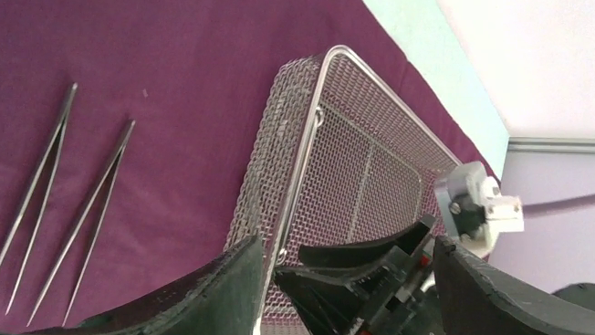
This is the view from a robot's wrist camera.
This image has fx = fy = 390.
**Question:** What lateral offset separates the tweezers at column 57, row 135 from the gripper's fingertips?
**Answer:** left: 0.167 metres

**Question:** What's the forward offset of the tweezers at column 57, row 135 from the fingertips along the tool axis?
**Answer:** roughly 0.089 metres

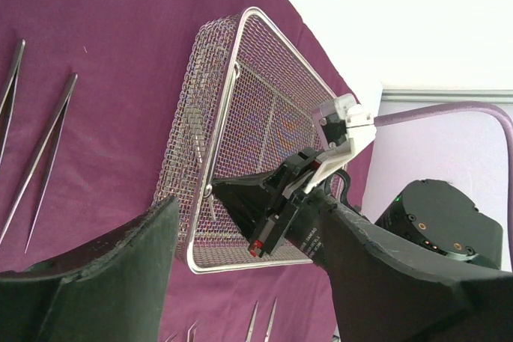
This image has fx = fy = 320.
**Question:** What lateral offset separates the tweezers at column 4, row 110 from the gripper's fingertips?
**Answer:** left: 0.158 metres

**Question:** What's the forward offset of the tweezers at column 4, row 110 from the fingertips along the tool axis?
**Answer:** roughly 0.076 metres

